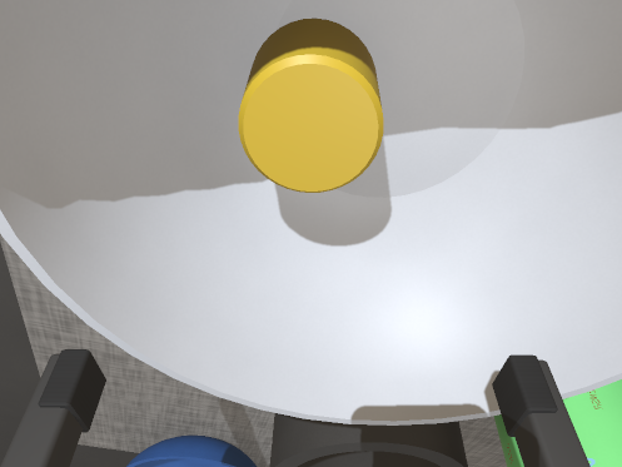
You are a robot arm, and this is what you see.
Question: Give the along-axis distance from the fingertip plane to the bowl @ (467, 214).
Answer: Along the gripper's pointing direction, the bowl @ (467, 214) lies ahead of the fingertips by 2in.

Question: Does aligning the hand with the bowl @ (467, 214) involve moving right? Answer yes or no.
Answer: yes

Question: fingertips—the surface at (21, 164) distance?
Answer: Measured from the fingertips, the surface at (21, 164) is 3in away.

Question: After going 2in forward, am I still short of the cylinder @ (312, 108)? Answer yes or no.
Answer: no

